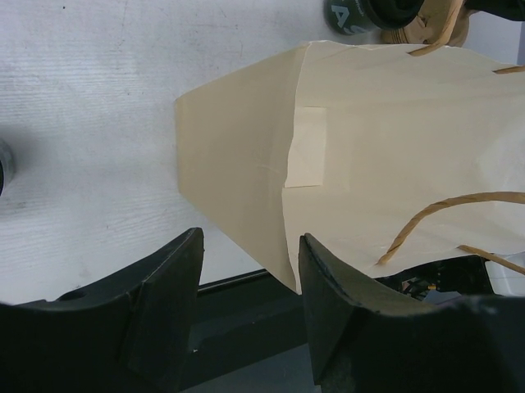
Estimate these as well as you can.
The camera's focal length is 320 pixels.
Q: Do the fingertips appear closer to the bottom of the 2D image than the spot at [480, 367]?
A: No.
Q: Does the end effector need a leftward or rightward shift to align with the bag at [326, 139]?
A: Right.
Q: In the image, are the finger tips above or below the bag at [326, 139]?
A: Below.
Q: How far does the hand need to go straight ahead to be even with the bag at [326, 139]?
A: 260 millimeters.
